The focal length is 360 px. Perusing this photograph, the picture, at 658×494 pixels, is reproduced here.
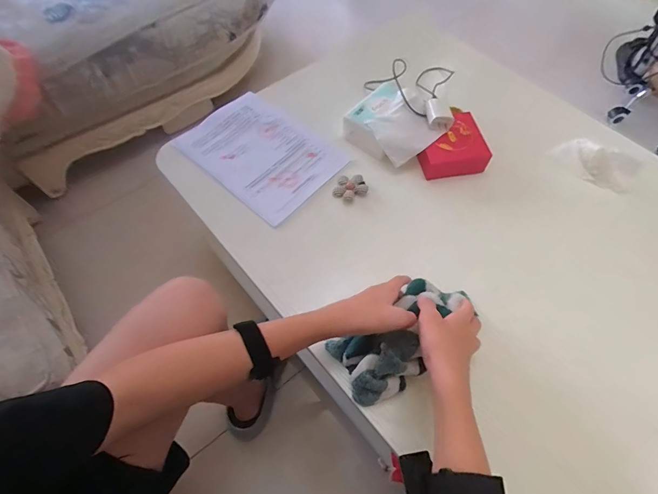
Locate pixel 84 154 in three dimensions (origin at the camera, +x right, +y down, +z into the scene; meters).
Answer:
(-0.661, -0.249, 0.971)

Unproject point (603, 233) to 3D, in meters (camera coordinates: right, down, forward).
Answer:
(0.485, -0.024, 0.635)

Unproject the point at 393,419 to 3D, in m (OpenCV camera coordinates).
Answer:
(0.088, 0.234, 0.487)

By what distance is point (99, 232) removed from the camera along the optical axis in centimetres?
110.7

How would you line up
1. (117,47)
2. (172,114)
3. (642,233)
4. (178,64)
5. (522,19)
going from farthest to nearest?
(522,19) → (172,114) → (178,64) → (117,47) → (642,233)

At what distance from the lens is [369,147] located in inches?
26.11

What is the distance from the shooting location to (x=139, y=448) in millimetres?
399

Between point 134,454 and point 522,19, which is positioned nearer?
point 134,454

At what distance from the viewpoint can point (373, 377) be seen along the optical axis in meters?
0.47

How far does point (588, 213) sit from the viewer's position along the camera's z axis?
652 millimetres

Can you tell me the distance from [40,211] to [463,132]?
1.14 meters

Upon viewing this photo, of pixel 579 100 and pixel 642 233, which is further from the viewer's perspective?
pixel 579 100

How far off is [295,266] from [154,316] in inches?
10.07

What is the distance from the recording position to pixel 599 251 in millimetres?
627

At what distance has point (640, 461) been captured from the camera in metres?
0.46

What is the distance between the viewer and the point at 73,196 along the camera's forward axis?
1037 millimetres

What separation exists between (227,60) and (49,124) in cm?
50.2

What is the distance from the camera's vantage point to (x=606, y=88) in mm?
1352

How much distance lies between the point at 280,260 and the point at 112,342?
28.0 centimetres

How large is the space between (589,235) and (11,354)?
3.153 feet

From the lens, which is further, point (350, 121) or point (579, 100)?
point (579, 100)

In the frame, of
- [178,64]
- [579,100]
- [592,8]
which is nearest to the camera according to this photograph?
[178,64]

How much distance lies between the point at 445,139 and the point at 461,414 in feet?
1.58
